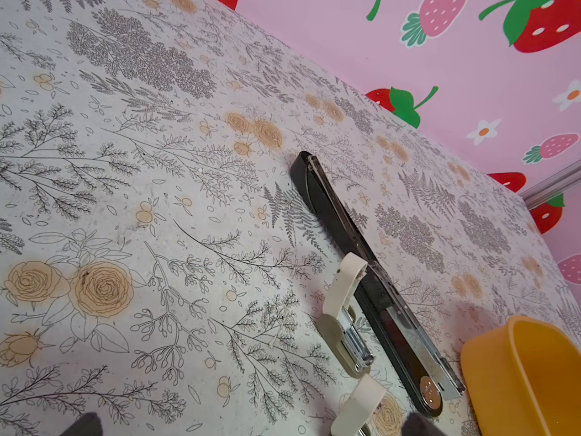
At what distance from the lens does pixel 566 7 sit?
1.947ft

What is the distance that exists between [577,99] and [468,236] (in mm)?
390

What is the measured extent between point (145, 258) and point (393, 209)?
363 mm

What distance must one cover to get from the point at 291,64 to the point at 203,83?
0.205 meters

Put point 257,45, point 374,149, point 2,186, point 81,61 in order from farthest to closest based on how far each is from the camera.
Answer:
point 374,149
point 257,45
point 81,61
point 2,186

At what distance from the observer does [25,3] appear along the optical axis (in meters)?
0.288

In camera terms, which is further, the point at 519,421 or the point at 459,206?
the point at 459,206

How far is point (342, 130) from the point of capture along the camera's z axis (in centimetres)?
51.1

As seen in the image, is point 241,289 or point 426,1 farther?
point 426,1

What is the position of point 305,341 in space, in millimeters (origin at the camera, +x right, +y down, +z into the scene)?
(12, 104, 267)

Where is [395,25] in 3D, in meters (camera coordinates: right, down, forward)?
(0.174, -0.302, 0.587)

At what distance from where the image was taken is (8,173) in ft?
0.656

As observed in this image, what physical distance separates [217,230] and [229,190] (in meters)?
0.050

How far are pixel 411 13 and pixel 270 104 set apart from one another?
12.56 inches

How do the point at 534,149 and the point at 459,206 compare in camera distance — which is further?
the point at 534,149

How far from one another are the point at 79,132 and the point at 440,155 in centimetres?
66.1

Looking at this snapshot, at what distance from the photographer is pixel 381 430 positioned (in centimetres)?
26.4

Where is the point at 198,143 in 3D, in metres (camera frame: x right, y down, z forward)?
(-0.098, -0.071, 0.320)

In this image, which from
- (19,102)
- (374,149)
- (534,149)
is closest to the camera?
(19,102)

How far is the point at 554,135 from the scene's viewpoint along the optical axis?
77.4cm

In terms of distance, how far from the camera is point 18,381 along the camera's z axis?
0.146 metres

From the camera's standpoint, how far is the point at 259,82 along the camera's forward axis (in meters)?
0.449

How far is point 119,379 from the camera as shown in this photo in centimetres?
17.4
